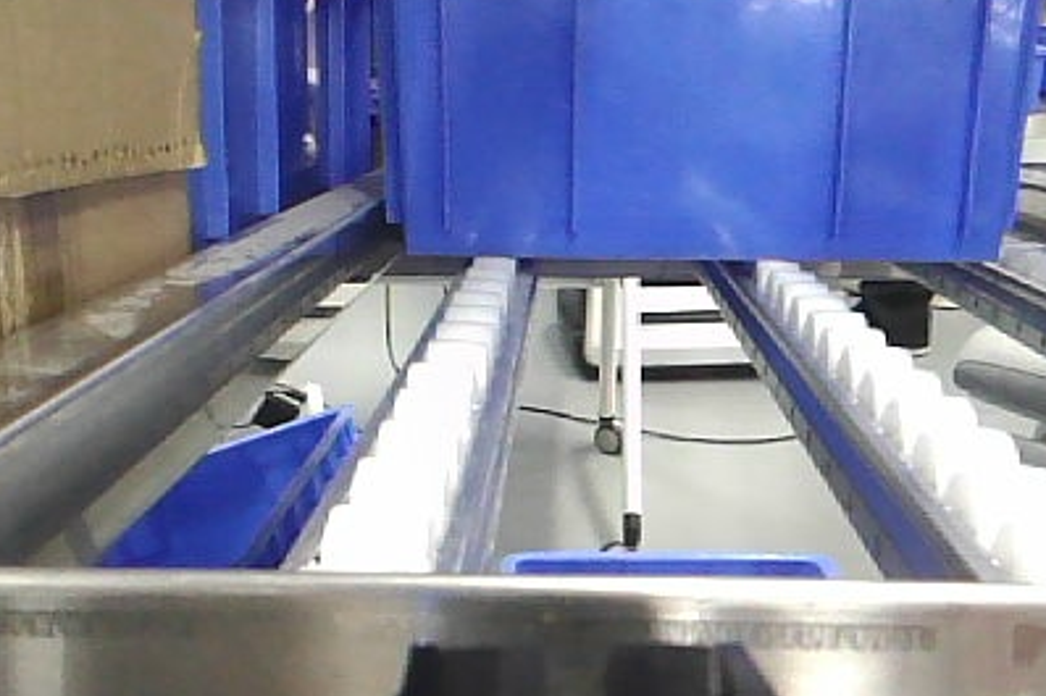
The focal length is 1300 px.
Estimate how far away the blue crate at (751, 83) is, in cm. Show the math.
Actual size ≈ 32.9 cm
Edge pixels: (383, 81), (1027, 86)
Size in pixels = √((1027 - 383)² + (86 - 81)²) = 644 px
Distance = focal length · actual size / size in pixels = 1300 · 32.9 / 644 = 66.4 cm
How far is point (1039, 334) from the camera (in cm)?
60.5
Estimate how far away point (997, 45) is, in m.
0.660
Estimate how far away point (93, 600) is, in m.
0.193
